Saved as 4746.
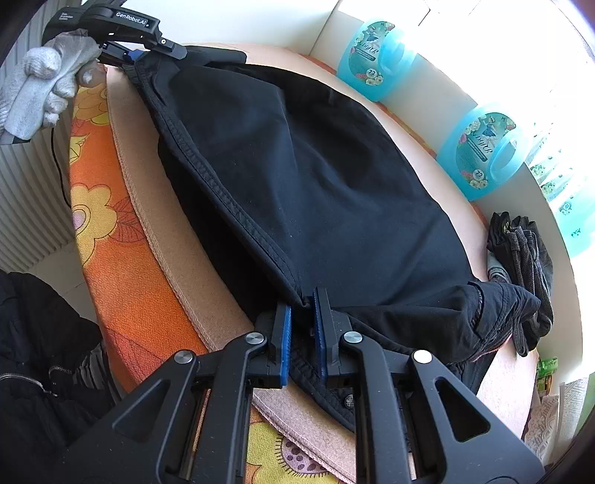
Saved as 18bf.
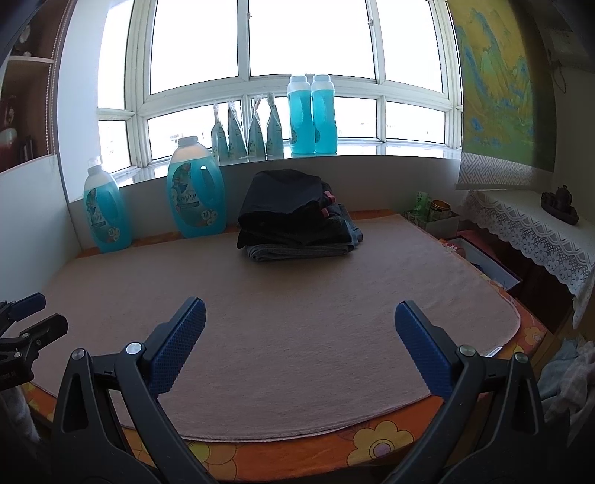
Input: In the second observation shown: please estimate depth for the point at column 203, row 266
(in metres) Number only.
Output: 0.459
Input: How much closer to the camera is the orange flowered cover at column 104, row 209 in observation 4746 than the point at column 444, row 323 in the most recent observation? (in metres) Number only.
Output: 0.158
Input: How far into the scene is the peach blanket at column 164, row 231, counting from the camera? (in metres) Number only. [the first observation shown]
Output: 0.129
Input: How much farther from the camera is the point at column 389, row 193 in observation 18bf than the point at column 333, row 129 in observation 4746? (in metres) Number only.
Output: 0.485
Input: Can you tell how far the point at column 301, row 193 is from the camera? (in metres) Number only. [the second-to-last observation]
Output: 0.176
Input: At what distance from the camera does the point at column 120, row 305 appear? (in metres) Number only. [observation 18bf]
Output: 0.324
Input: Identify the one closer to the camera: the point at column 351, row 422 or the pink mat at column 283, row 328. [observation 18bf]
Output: point at column 351, row 422
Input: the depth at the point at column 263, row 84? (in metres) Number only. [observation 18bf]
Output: 1.146
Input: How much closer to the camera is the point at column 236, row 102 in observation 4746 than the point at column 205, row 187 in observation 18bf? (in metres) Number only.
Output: 0.395
